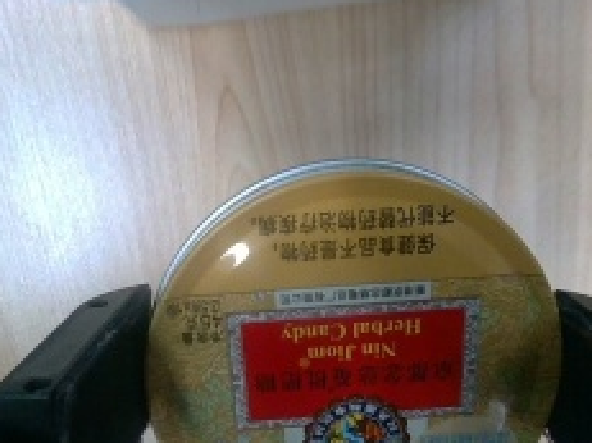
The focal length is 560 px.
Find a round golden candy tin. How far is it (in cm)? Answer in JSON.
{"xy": [354, 336], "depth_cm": 8.2}
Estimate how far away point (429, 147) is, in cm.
23.6
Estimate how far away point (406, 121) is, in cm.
23.1
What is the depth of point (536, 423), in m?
0.09
